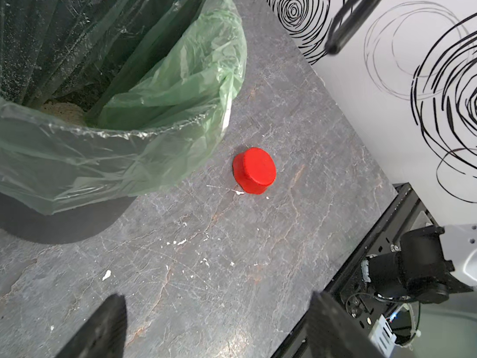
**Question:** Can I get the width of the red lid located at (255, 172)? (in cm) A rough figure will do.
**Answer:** 7 centimeters

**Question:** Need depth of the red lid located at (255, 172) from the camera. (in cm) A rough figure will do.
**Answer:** 47 centimeters

